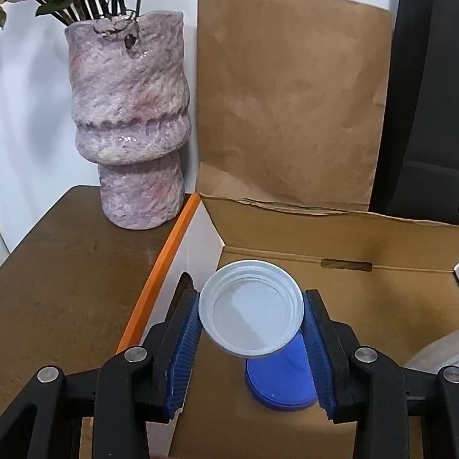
Moving the white round container near (250, 309) so it sits at the orange-and-white cardboard box near (381, 274): farther from the camera, or closer to the camera?
farther
For grasp planning: is the width of the white round container near (250, 309) less than 0.65 inches? True or false?
False.
Can you tell me if the orange-and-white cardboard box near (381, 274) is right or left of the brown paper bag near (294, 71) in this shot?
right
What is the camera-frame offset (left/right, up/down, forward/back) of the brown paper bag near (294, 71) relative to the white round container near (250, 309)? Measure in inches. Count right and up and forward as positive.
[1.7, 6.9, 6.2]
If the robot picked up the orange-and-white cardboard box near (381, 274), which way would it have to carry it in the image to reach the brown paper bag near (294, 71), down or up?
up
